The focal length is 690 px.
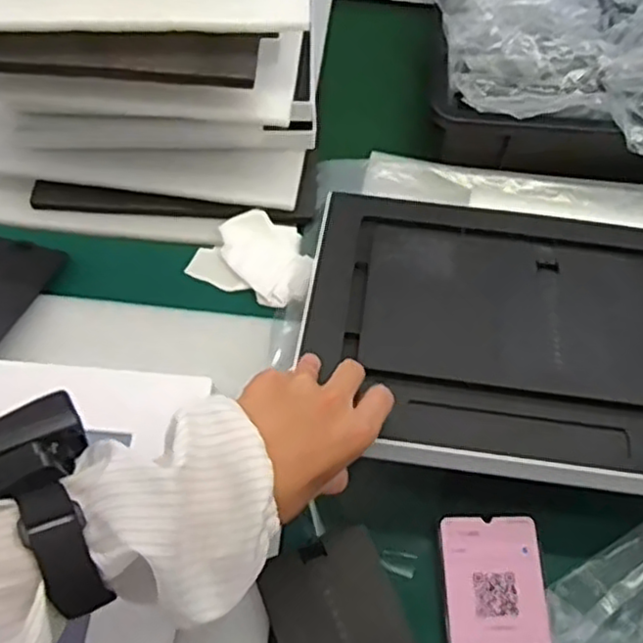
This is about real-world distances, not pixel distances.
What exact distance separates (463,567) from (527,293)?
206 millimetres

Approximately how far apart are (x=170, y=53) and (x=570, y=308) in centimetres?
33.4

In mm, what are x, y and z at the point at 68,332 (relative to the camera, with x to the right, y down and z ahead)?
(-193, 9, 535)

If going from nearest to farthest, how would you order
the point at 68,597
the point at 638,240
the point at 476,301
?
the point at 68,597 < the point at 476,301 < the point at 638,240

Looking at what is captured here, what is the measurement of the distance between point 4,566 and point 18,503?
29 millimetres

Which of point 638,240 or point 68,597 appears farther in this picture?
point 638,240

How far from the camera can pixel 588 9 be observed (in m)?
0.639

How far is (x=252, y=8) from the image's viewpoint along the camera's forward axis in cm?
48.5

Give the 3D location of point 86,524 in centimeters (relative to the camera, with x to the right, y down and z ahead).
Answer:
(-10.6, 9.2, 30.9)

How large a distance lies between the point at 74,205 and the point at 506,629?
486 millimetres

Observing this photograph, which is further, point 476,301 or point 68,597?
point 476,301

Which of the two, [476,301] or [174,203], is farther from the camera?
[174,203]

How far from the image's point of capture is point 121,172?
0.618m

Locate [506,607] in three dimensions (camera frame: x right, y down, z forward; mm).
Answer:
(121, 186, 439)

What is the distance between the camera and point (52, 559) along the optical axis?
1.061 feet

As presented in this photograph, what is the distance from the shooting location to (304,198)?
611mm

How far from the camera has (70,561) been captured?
326 millimetres

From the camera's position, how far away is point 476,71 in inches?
24.45

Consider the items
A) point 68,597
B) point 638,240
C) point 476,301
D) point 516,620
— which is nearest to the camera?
point 68,597

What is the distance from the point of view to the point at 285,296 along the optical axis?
0.564 m

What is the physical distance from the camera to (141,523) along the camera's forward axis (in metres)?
0.293

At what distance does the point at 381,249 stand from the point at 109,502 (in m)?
0.320

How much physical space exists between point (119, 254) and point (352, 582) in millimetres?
335
